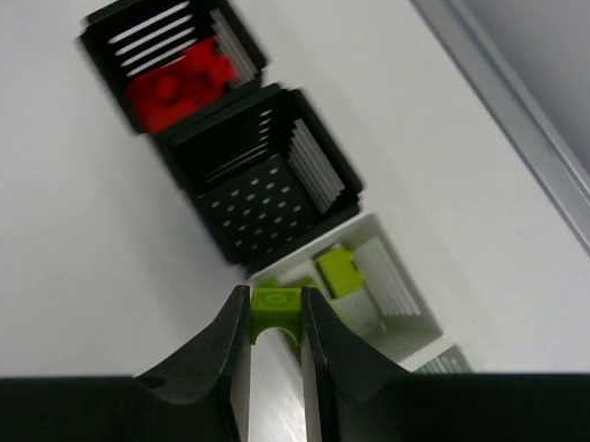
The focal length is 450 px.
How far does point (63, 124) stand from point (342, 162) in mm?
230

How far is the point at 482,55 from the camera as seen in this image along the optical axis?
392 millimetres

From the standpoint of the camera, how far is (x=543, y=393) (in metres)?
0.033

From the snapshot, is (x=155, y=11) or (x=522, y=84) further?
(x=522, y=84)

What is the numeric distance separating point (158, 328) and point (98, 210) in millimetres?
99

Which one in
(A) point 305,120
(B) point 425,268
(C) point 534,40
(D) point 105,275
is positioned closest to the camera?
(A) point 305,120

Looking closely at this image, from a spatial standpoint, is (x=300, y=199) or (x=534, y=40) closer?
(x=300, y=199)

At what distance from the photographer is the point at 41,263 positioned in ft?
1.047

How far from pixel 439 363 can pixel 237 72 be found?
22.3cm

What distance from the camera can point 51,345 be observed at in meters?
0.309

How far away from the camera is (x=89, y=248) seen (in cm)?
32.5

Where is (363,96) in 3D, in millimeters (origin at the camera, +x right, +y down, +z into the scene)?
(56, -102, 369)

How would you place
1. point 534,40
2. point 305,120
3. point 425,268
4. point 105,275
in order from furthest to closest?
point 534,40, point 425,268, point 105,275, point 305,120

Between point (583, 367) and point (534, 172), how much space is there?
0.514ft

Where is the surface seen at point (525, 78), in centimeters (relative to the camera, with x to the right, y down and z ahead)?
(20.0, -12.4, 39.5)

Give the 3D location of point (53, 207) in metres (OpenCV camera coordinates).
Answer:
(-0.180, -0.010, 0.328)

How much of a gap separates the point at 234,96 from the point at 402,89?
182mm

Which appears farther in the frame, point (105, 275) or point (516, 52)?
point (516, 52)

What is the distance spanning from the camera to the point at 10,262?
0.317m

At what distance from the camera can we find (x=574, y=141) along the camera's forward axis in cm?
38.4

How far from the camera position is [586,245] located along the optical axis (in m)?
0.362

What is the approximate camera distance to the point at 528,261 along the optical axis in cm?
35.4

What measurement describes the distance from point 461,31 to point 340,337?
0.377 meters
